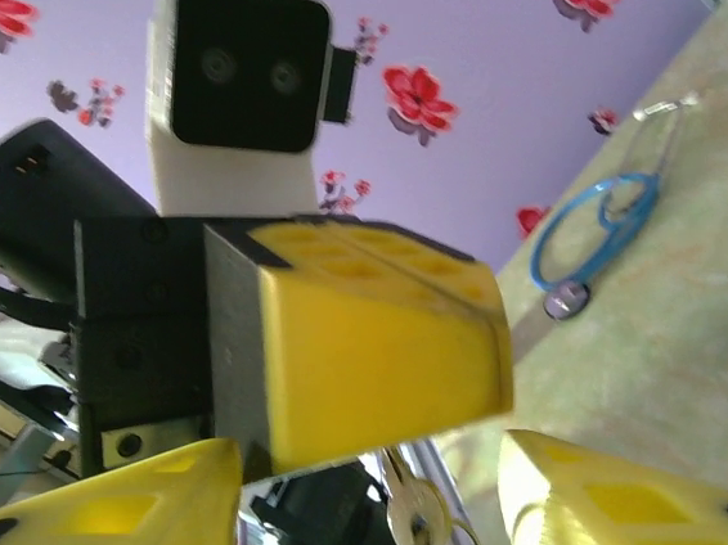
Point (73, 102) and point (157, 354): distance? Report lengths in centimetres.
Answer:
65.1 cm
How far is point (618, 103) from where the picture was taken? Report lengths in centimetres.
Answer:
71.7 cm
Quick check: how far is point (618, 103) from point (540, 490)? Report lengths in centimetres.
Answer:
78.1 cm
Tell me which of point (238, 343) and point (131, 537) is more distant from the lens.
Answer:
point (238, 343)
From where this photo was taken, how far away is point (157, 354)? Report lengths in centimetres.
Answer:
12.3 cm
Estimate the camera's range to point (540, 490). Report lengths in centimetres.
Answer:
7.1 cm
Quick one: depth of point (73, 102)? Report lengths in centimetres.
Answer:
63.4 cm
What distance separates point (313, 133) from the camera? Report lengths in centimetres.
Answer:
14.4 cm
